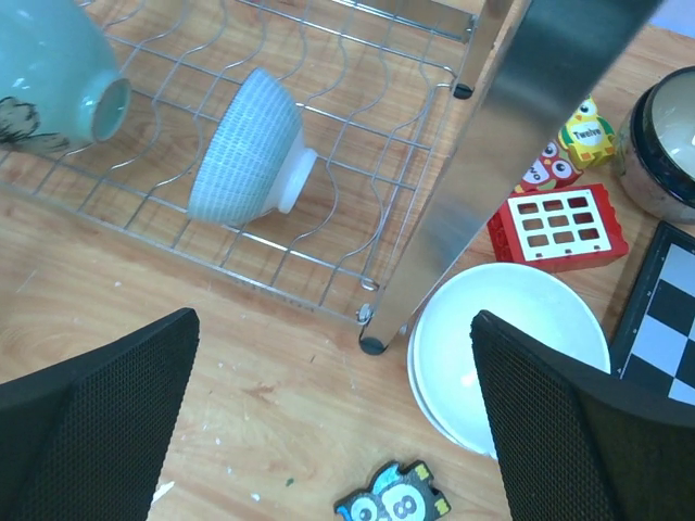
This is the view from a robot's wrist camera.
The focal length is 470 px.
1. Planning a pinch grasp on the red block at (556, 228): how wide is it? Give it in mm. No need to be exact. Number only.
67
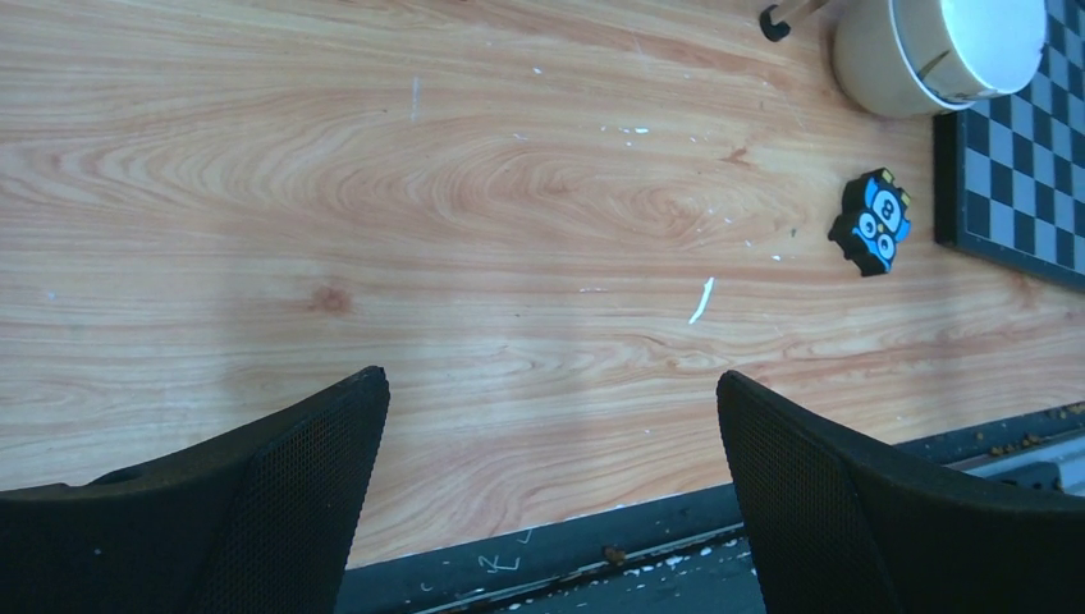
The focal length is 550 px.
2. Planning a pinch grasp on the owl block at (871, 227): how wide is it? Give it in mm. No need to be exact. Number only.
52
